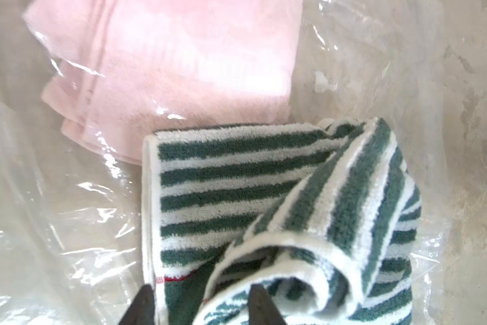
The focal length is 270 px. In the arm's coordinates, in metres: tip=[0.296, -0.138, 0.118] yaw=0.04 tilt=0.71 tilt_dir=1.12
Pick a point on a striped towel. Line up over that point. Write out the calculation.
Striped towel: pixel (238, 219)
Going straight down, the gripper lands at: (156, 251)
Offset right in the picture: about 0.053 m
Offset up in the picture: about 0.017 m
Picture right, in the arm's axes = (cos(yaw), sin(yaw)) = (cos(0.04), sin(0.04)) = (0.999, 0.040)
Picture up, in the arm's axes = (-sin(yaw), cos(yaw)) = (-0.040, 0.999)
Move = offset right * picture right + offset up * picture up = 0.053 * (0.999, 0.040) + 0.017 * (-0.040, 0.999) = (0.052, 0.019) m
New position = tip + move = (0.296, -0.138) + (0.052, 0.019) = (0.348, -0.119) m
Length of the move = sqrt(0.052^2 + 0.019^2) = 0.055 m
Lined up already (within 0.02 m)? 0.055 >= 0.02, so no
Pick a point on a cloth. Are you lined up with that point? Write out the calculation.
Cloth: pixel (141, 17)
Going straight down, the gripper lands at: (156, 251)
Offset right in the picture: about -0.013 m
Offset up in the picture: about 0.146 m
Picture right, in the arm's axes = (cos(yaw), sin(yaw)) = (cos(0.04), sin(0.04)) = (0.999, 0.040)
Picture up, in the arm's axes = (-sin(yaw), cos(yaw)) = (-0.040, 0.999)
Move = offset right * picture right + offset up * picture up = -0.013 * (0.999, 0.040) + 0.146 * (-0.040, 0.999) = (-0.019, 0.145) m
New position = tip + move = (0.296, -0.138) + (-0.019, 0.145) = (0.277, 0.007) m
Length of the move = sqrt((-0.019)^2 + 0.145^2) = 0.146 m
Lined up (within 0.02 m)? 0.146 >= 0.02, so no
